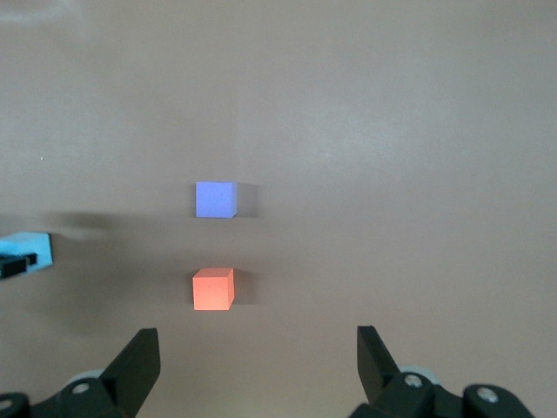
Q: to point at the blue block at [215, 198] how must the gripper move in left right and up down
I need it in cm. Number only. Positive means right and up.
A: (-9.6, +3.3)
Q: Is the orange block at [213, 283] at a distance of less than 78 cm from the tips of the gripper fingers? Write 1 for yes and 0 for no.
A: 1
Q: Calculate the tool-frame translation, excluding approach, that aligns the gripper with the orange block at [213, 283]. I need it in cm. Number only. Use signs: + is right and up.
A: (-10.3, -11.7)
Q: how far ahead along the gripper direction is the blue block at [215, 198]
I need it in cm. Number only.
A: 41.8
